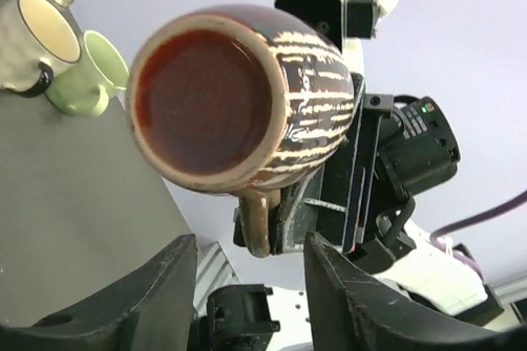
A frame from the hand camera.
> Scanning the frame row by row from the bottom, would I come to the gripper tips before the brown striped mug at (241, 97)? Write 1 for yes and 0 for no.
1.
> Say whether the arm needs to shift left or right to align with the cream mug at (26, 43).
Left.
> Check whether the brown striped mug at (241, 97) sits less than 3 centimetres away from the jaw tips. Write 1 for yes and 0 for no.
0
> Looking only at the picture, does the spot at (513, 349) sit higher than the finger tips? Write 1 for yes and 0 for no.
0.
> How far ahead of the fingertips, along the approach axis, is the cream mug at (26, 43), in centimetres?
About 31.2 centimetres.
